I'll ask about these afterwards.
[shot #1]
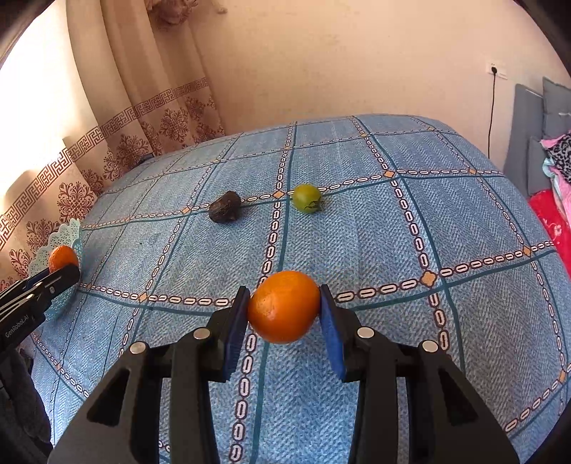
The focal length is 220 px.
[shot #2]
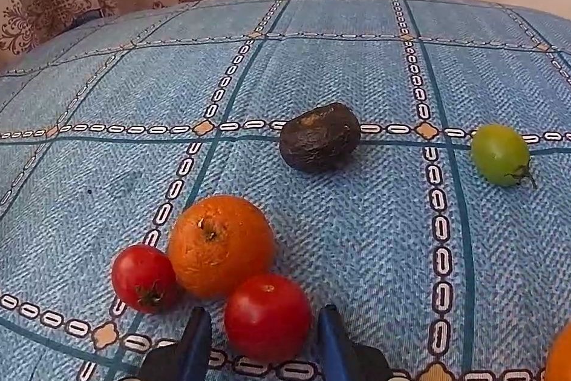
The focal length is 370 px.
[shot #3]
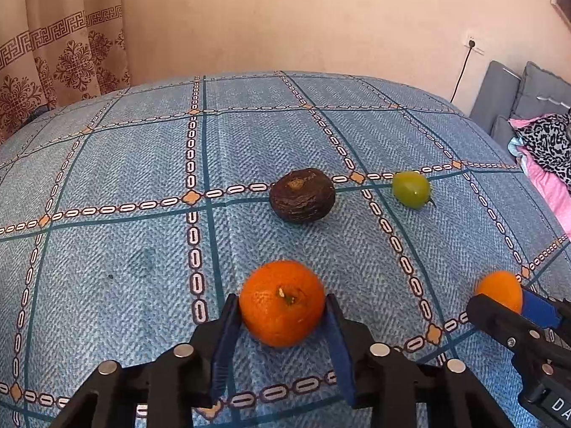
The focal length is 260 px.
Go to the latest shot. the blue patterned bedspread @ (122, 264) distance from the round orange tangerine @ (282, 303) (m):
0.099
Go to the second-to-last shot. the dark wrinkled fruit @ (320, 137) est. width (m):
0.039
